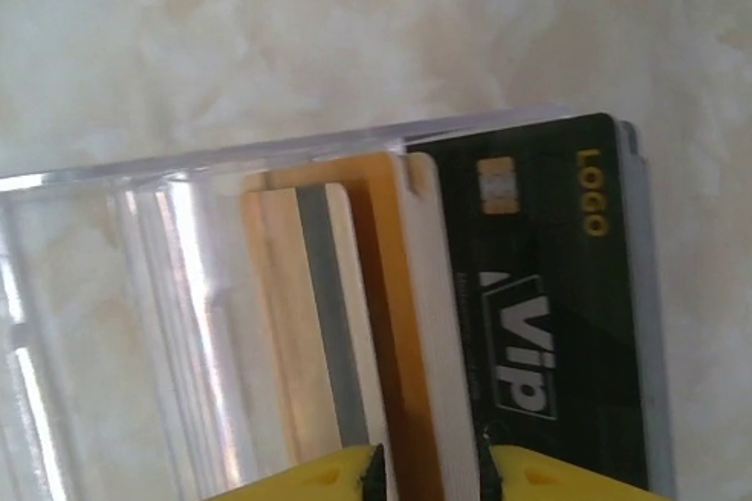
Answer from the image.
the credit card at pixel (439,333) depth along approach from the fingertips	1.8cm
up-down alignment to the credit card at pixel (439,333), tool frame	1.4cm up
